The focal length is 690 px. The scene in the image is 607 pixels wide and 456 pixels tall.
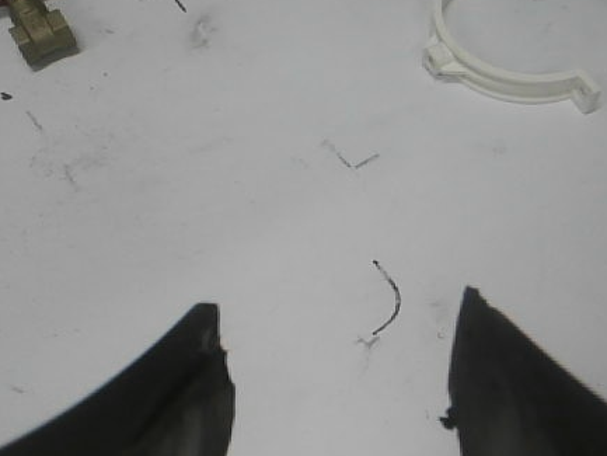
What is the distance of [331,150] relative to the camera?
1.337 ft

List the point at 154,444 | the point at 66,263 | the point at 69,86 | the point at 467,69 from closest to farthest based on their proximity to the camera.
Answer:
the point at 154,444, the point at 66,263, the point at 467,69, the point at 69,86

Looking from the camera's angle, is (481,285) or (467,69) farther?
(467,69)

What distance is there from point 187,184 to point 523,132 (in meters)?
0.202

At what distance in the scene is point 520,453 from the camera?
90mm

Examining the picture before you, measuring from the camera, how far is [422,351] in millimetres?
343

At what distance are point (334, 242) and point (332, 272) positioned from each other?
1.9 cm

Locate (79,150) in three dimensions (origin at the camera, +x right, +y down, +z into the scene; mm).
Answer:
(-133, -46, 419)

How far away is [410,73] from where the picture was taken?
433 millimetres

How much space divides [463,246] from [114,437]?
0.311 m

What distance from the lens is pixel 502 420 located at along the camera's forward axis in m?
0.097

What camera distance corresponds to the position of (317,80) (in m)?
0.435

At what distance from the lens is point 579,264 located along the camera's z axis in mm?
360

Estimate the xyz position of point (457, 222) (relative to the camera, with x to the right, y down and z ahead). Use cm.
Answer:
(8.6, -0.3, 37.8)

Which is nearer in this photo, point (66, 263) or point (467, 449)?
point (467, 449)

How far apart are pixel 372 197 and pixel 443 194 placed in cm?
4.1

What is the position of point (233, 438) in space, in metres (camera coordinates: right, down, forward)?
(-0.032, 0.096, 0.323)

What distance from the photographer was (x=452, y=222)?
0.378 meters

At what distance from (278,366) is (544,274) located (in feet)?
0.483

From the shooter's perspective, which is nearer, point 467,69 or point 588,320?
point 588,320

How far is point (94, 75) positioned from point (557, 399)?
415mm

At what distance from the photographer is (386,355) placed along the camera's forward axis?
343 mm

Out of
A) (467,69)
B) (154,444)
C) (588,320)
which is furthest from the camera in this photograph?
(467,69)
